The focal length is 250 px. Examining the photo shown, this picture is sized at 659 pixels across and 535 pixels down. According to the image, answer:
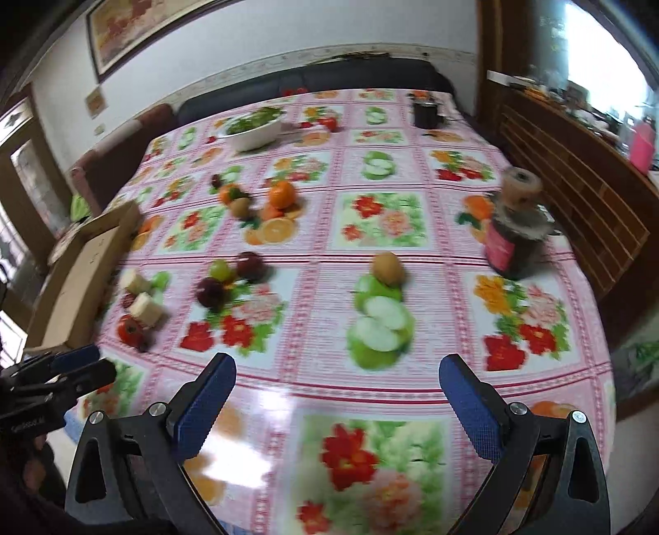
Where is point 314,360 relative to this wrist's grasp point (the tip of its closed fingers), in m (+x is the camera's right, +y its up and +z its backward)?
(-0.017, -0.017, -0.042)

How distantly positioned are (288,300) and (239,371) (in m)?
0.072

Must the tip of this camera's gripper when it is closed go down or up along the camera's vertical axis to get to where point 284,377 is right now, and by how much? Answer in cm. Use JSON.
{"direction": "down", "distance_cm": 2.8}

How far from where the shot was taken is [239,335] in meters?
0.191

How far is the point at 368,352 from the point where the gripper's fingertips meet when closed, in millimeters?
48

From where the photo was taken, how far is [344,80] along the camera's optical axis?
1126 mm

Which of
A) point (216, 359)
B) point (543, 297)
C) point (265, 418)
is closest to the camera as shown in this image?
point (216, 359)

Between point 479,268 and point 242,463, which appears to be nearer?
point 242,463

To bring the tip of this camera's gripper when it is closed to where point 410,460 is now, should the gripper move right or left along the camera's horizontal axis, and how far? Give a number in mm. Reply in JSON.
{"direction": "right", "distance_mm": 43}

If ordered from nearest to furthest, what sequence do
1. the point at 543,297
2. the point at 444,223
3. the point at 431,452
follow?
the point at 431,452 → the point at 543,297 → the point at 444,223

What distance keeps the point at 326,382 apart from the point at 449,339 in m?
0.092

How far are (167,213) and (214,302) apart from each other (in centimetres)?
25.9

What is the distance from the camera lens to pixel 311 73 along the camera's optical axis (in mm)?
1126

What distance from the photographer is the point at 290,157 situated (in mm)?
384

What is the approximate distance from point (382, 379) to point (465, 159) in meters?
0.345

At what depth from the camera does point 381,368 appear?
0.529 feet

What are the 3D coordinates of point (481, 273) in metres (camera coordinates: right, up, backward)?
(0.131, 0.009, -0.203)

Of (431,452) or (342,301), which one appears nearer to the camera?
(431,452)

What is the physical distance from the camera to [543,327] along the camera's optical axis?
159mm

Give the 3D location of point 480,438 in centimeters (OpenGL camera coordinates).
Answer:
(4.9, -5.2, -6.3)

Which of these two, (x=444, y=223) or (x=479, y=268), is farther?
(x=444, y=223)

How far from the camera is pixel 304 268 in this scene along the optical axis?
23.0cm

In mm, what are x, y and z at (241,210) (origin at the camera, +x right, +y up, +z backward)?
(-115, 88, -284)

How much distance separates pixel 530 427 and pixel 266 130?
1.679 ft

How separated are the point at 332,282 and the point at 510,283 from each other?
0.533ft

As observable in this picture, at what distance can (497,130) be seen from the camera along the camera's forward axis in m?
1.001

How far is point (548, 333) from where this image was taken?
15.4 centimetres
